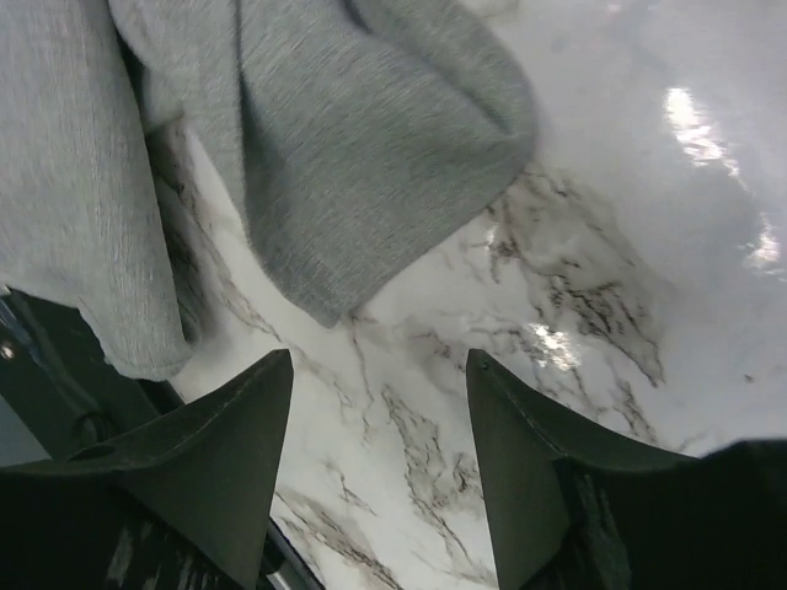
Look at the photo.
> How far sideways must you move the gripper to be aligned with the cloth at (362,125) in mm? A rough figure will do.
left by 5
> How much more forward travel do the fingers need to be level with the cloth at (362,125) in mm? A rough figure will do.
64
